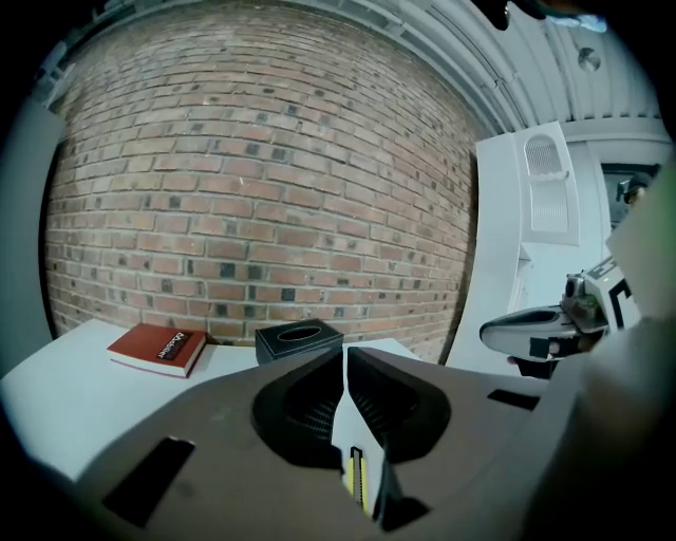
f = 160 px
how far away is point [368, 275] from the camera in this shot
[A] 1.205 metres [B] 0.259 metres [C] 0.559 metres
C

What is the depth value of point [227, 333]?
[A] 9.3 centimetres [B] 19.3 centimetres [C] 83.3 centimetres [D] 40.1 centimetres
D

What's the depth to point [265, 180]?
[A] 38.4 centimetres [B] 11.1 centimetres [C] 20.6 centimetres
A

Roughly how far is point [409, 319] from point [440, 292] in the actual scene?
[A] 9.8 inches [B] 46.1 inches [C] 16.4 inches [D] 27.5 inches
A

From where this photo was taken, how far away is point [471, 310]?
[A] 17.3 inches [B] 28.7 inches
B

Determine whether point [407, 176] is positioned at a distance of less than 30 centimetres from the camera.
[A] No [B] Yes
A

